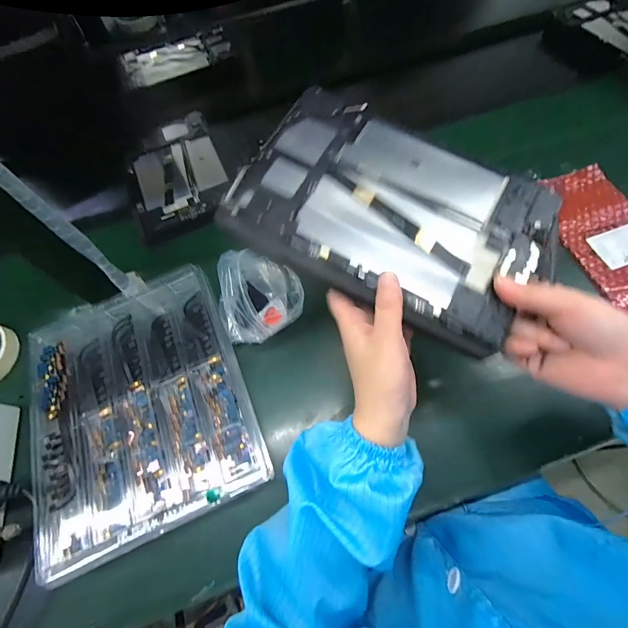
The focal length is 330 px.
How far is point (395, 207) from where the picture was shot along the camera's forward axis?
0.268 meters

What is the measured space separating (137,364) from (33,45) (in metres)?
0.741

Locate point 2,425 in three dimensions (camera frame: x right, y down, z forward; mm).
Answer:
(-405, 144, 423)

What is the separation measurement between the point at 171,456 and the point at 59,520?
0.114 m

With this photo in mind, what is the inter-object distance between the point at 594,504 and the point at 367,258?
3.635ft

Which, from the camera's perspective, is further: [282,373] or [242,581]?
[282,373]

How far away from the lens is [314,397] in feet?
1.374

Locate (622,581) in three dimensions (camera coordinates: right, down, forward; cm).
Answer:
(20.0, 17.3, 21.1)

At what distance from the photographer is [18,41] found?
62.8cm

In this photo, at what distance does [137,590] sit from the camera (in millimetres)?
312

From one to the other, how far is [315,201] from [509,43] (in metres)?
0.778

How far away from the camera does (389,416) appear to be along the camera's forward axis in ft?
0.769

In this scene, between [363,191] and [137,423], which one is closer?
[363,191]

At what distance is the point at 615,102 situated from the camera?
0.568m

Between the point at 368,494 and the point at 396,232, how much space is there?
0.628 ft

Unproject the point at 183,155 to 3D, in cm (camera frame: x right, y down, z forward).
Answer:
(-21.7, -26.3, 54.1)

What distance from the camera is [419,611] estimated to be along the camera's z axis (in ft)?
0.892

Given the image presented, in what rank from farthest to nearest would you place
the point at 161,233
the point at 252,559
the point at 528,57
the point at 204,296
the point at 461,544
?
the point at 528,57 > the point at 161,233 > the point at 204,296 > the point at 461,544 > the point at 252,559

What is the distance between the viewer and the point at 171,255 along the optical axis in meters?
0.463

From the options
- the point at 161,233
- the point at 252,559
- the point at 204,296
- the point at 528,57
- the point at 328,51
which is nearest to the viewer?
the point at 252,559

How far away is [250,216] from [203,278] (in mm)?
187

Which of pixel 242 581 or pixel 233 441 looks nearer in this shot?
pixel 242 581

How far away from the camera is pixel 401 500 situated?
21.7 cm
